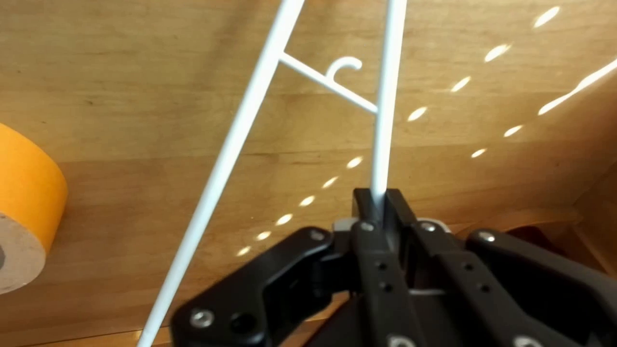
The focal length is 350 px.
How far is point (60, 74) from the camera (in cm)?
17.3
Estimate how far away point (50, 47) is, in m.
0.16
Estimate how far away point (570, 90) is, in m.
0.25
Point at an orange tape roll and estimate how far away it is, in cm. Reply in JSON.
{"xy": [33, 182], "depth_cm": 19.1}
